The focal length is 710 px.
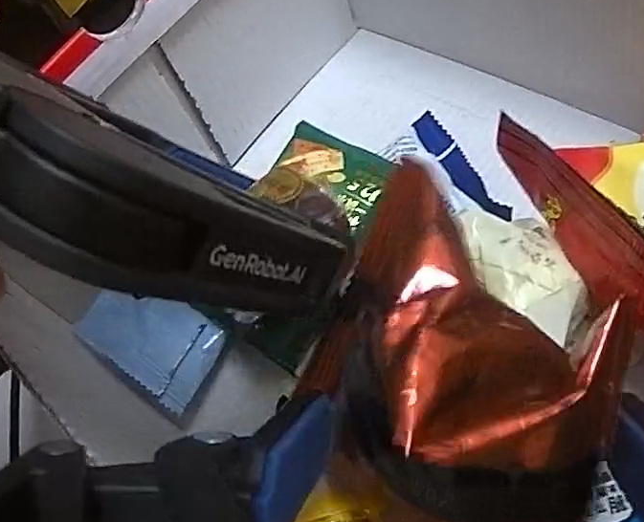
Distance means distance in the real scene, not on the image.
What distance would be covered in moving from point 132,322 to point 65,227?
17.0 centimetres

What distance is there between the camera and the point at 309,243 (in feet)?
0.47

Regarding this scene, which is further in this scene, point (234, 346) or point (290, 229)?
point (234, 346)

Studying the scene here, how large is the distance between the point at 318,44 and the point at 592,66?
0.436ft

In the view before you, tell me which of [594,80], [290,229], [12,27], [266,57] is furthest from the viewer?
[12,27]

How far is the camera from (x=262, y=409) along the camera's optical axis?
25.9 centimetres

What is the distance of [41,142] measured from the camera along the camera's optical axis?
10.2 cm

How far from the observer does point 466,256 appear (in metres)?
0.14

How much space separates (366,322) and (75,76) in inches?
6.24

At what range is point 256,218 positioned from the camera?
5.17 inches

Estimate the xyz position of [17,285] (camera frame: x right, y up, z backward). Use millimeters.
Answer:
(-120, -10, -260)

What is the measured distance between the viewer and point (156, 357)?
10.29 inches

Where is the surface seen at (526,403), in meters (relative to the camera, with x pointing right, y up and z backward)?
(0.034, -0.024, -0.114)

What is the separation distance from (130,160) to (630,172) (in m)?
0.14

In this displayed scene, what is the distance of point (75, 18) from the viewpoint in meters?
1.63

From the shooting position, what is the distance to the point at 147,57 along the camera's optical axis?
10.24 inches

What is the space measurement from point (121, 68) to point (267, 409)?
13.6 cm

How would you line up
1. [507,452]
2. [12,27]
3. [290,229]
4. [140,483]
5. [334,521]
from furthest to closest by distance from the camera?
[12,27], [334,521], [290,229], [507,452], [140,483]

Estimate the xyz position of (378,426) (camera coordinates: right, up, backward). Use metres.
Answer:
(0.009, -0.029, -0.123)

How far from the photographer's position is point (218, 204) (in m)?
0.12

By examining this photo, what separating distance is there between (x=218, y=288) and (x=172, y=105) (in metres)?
0.17

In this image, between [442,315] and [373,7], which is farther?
[373,7]

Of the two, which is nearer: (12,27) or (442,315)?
(442,315)
